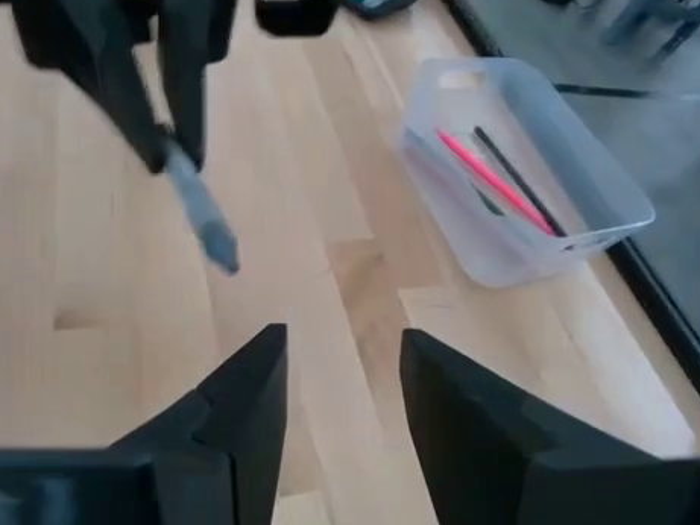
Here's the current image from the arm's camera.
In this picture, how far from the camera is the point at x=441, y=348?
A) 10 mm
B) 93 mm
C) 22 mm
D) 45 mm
B
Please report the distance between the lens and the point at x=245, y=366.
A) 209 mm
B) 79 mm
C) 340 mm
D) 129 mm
B
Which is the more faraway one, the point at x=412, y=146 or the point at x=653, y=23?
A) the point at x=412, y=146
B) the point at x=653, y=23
B
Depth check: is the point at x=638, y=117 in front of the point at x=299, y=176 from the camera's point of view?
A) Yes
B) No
B
